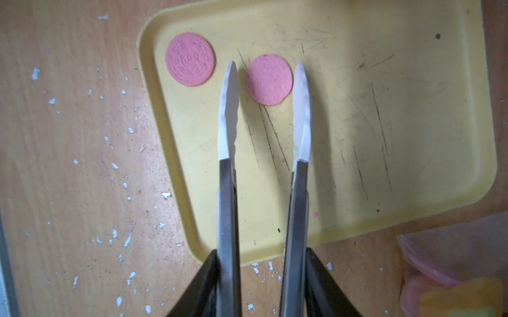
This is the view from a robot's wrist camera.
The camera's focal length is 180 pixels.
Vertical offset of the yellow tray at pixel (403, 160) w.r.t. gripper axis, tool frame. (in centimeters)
up: 0.4 centimetres
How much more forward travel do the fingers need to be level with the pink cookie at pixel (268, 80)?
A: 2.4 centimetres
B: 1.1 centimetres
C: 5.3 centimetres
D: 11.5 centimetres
D
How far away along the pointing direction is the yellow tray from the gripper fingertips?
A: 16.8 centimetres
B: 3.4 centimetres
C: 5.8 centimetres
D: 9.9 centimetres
D
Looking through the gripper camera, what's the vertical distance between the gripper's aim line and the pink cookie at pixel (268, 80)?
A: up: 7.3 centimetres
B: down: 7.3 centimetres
A
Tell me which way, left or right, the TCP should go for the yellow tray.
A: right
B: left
A
